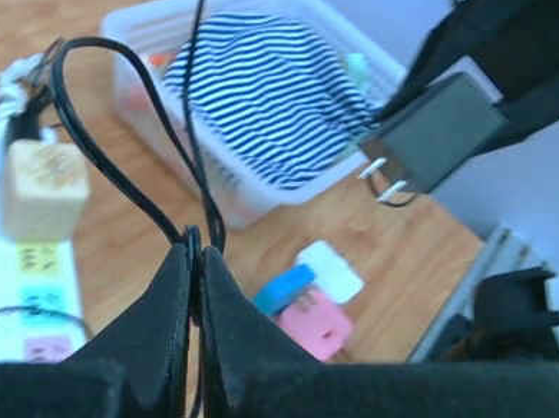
If you cut the photo in half but wanted to keep the white plastic power strip, which half would you keep, right or left?
(A) left
(B) right
Answer: (A) left
If the camera swivels sideways, in which direction, left or right, is the tan plug lost before it is ever centred?
(A) left
(B) right
Answer: (B) right
To centre the white plastic power strip in the photo, should the white plastic power strip be slid right or left, as seen from the camera?
(A) right
(B) left
Answer: (A) right
After the wrist spins the camera 180 degrees about its viewing axis, where does the tan plug appear, left or right?
(A) right
(B) left
Answer: (A) right
